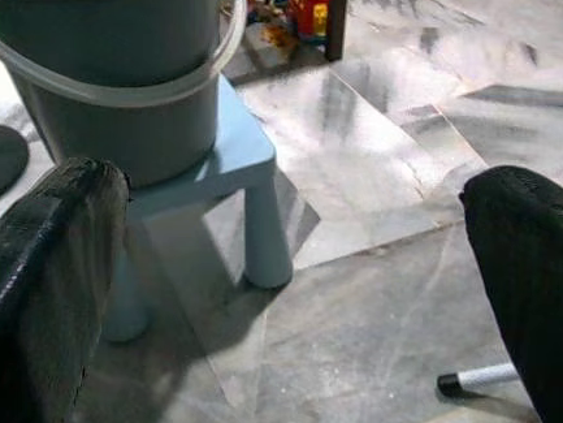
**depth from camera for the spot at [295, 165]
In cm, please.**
about 113 centimetres

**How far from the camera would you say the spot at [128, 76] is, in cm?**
about 52 centimetres

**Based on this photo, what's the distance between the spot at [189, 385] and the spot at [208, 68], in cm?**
about 49 centimetres

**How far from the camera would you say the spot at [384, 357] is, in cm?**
about 84 centimetres

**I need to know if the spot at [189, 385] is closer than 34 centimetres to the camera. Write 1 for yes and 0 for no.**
0

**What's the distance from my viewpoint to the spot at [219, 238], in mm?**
about 996 millimetres

